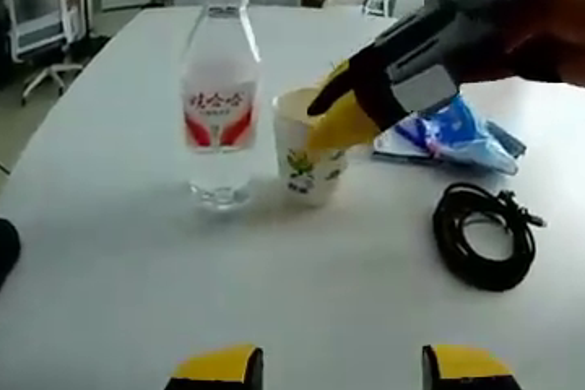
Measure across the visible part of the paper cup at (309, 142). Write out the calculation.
Actual size ≈ 9.7 cm
Endpoints: (303, 88), (317, 206)
Size in pixels = √((317 - 303)² + (206 - 88)²) = 119 px
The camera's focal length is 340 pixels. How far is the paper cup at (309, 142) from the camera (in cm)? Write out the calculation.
Depth = focal length · actual size / size in pixels = 340 · 9.7 / 119 = 27.7 cm
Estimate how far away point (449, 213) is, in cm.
29.3
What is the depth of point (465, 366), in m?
0.085
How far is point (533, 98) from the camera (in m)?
0.703
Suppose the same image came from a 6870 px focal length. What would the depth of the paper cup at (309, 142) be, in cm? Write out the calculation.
Depth = focal length · actual size / size in pixels = 6870 · 9.7 / 119 = 560.0 cm
